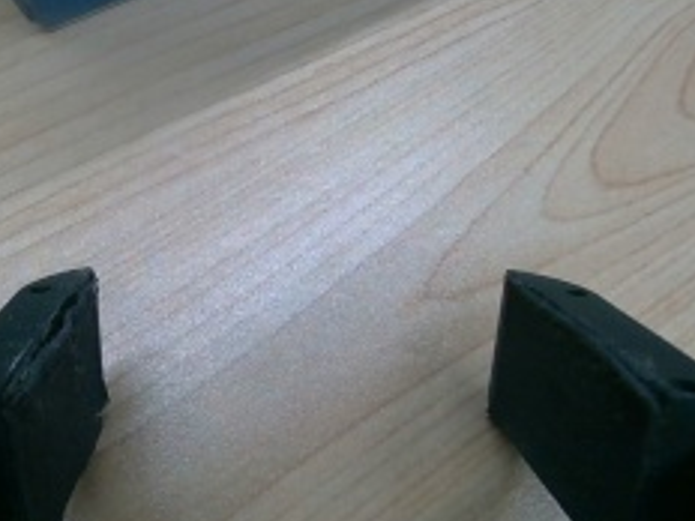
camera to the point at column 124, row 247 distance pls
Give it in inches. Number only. 4.6
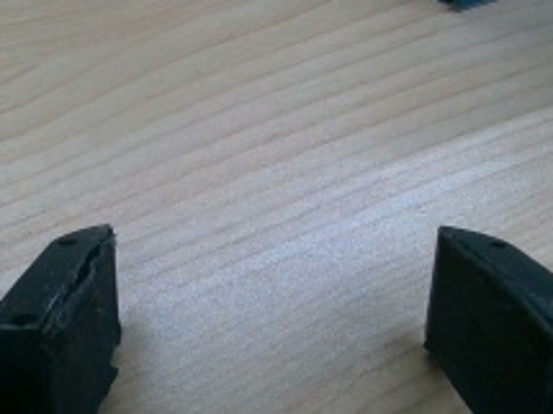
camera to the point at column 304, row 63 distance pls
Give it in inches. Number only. 6.0
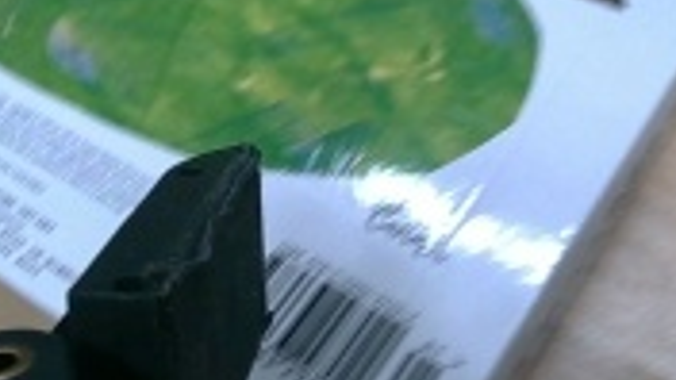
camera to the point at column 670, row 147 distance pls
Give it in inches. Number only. 5.4
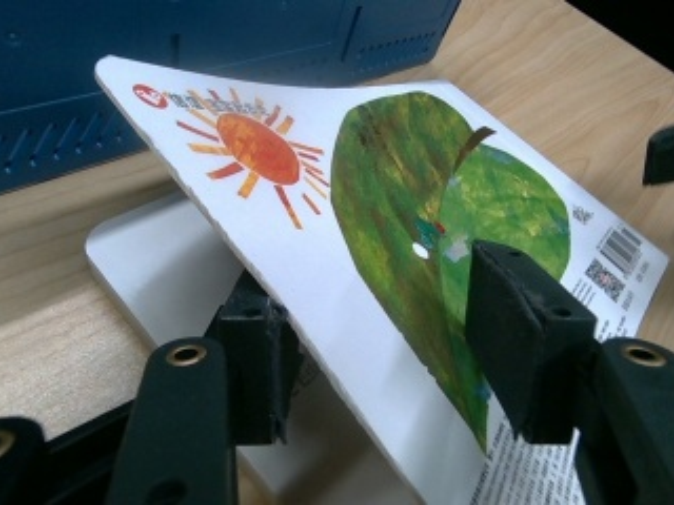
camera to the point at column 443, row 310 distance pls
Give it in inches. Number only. 4.0
